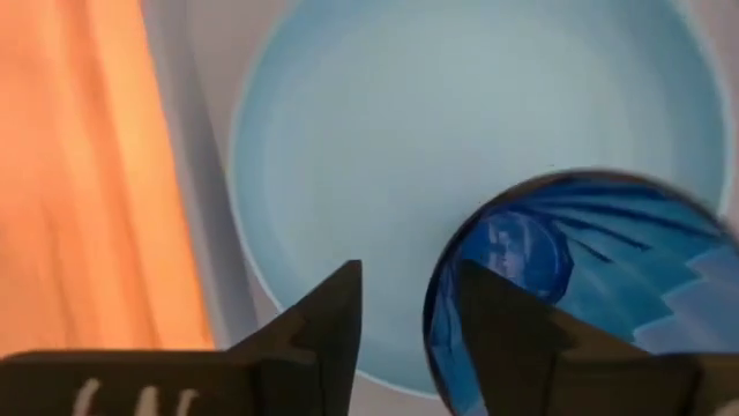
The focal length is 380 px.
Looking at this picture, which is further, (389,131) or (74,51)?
(74,51)

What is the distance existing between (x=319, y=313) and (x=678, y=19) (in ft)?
0.705

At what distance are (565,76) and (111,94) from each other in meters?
0.300

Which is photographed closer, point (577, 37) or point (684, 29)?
point (684, 29)

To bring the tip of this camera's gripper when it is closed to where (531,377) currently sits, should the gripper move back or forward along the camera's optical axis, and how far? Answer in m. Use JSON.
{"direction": "back", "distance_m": 0.045}

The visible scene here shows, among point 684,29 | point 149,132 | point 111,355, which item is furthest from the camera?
point 149,132

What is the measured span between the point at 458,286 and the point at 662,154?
16.1 cm

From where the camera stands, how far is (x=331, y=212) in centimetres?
22.7

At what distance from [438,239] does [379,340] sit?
0.067 m

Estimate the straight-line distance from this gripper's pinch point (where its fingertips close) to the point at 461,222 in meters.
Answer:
0.114

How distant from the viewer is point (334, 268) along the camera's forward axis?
0.738 ft

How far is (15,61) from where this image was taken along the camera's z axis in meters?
0.279

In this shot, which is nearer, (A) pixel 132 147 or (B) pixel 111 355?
(B) pixel 111 355

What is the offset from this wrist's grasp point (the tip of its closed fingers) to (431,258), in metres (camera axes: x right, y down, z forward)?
(0.024, 0.009, 0.108)

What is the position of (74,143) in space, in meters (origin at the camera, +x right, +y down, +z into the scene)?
(-0.218, -0.049, 0.270)

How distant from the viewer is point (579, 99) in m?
0.204

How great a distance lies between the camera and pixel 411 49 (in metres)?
0.218

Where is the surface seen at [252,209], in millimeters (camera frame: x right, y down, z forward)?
(-70, 0, 217)

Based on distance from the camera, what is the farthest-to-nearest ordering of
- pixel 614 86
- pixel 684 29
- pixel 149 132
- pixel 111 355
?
pixel 149 132
pixel 614 86
pixel 684 29
pixel 111 355

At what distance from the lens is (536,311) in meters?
0.071

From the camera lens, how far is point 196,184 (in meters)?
0.231

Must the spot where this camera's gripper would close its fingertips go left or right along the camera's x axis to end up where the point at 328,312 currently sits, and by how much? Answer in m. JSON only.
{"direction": "left", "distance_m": 0.019}

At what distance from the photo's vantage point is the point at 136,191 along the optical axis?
0.855 feet

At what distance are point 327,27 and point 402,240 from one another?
131 mm

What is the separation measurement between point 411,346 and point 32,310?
28.5 centimetres

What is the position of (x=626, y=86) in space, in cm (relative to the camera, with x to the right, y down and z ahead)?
(13.5, -6.6, 19.5)

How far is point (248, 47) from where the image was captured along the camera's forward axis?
0.788 feet
